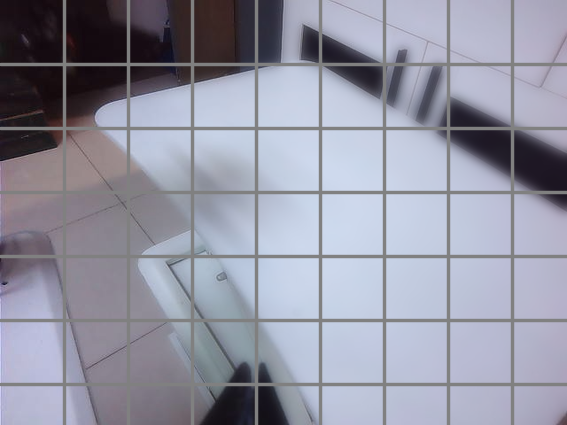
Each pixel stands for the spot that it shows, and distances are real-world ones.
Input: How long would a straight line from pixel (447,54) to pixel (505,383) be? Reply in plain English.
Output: Around 20.3 inches.
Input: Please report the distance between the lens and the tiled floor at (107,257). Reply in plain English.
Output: 56.8 inches or so.
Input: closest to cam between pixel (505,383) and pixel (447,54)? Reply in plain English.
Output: Pretty sure it's pixel (505,383).
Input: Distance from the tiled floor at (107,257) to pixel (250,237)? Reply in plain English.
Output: About 44.7 inches, straight-line.
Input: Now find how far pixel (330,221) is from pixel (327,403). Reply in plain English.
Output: I'd say 8.9 inches.
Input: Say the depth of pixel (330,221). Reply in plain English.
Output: The depth is 20.2 inches.
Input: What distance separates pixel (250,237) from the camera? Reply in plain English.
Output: Roughly 19.1 inches from the viewpoint.
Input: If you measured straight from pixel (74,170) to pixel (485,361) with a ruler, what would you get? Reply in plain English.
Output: Looks like 72.0 inches.
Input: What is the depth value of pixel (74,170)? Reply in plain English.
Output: Somewhere near 70.4 inches.
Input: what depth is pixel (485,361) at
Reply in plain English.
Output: Somewhere near 15.2 inches.
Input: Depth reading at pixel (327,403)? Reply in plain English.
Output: Around 13.7 inches.
